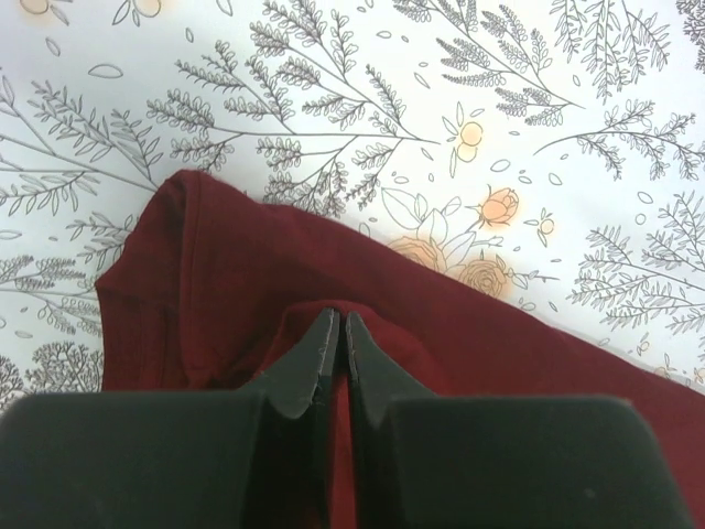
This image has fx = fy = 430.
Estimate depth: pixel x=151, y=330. About 18.2 centimeters.
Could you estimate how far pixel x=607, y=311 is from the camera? It's roughly 24.1 centimeters from the lens.
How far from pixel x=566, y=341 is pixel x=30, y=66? My estimate is 27.0 centimeters.
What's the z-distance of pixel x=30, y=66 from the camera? The depth is 15.3 centimeters.
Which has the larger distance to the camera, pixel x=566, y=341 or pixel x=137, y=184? Pixel x=566, y=341 is further away.
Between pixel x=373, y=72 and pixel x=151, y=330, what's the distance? The distance is about 14.2 centimeters.
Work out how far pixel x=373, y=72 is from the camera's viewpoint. It's roughly 17.6 centimeters from the lens.
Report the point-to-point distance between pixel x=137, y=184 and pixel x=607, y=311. They're about 24.8 centimeters apart.
